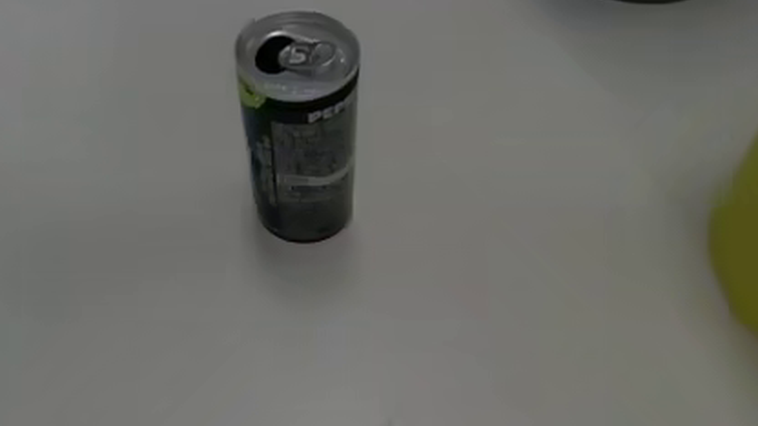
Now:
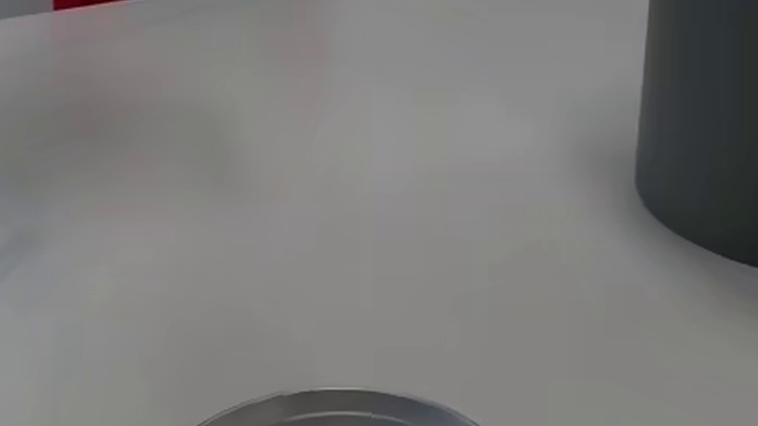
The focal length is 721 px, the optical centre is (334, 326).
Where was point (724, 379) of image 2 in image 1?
[521, 51]
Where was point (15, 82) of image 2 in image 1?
out of view
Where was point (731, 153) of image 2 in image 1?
out of view
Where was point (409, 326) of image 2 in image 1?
[341, 3]
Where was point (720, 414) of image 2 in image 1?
[510, 70]
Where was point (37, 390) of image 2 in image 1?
[108, 27]
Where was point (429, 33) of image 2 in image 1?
out of view
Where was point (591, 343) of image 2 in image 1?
[451, 23]
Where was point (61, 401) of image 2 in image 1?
[124, 34]
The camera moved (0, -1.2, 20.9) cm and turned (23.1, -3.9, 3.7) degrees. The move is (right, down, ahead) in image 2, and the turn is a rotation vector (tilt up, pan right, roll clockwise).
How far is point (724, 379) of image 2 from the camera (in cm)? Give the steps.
Same point in image 1: (521, 51)
Lens distortion: small
With the camera's turn undone = (521, 51) rotated by (-23.1, 3.9, -3.7) degrees = (552, 339)
Parallax in x = 552 - 724 = -172 px
Pixels from centre = 552 - 334 = 218 px
Depth = (focal length × move right - pixels from centre × move ahead) / parallax = (721 × 0 - 218 × 20.9) / (-172) = (0 - 4556.2) / (-172) = -4556.2 / (-172) = 26.5 cm
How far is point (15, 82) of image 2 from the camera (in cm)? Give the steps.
Same point in image 1: out of view, so can't triangulate
Depth by eye ≈ 56.2 cm
